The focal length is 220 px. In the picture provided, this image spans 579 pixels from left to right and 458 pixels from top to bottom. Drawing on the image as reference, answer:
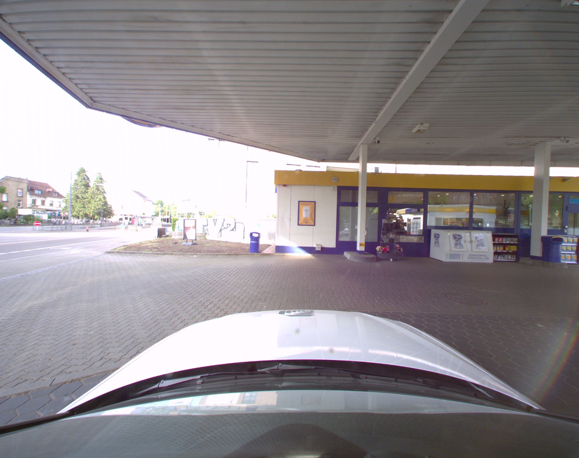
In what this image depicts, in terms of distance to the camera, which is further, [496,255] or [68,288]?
[496,255]

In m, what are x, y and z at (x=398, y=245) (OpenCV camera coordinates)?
(4.05, 0.68, 8.35)

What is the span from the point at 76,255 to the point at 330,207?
12605mm

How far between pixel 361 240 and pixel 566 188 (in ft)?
29.0

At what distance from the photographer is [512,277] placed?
20.6 feet

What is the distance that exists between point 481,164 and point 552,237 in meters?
4.28

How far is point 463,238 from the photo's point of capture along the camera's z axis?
27.2 ft

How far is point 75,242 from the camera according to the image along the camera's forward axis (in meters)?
16.6

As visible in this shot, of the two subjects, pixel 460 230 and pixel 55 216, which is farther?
pixel 55 216

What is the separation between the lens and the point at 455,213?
1373 centimetres

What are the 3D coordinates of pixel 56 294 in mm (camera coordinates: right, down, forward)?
(-5376, 1490, 4907)

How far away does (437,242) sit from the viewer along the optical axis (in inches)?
342

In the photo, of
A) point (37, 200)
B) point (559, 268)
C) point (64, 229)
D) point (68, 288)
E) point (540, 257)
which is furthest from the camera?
point (37, 200)

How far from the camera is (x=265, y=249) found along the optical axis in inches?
419

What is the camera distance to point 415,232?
933 centimetres

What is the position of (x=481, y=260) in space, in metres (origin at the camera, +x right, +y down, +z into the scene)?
(7.14, 1.23, 8.23)

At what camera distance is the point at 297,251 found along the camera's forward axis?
9.40 meters

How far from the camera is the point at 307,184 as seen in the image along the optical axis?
30.3ft

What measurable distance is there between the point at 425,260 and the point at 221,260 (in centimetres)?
799

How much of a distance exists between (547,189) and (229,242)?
55.5 feet

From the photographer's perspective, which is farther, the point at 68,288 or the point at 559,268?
the point at 559,268

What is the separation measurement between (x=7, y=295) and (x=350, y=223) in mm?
10068

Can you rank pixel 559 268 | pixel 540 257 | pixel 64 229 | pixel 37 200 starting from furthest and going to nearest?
pixel 37 200, pixel 64 229, pixel 540 257, pixel 559 268
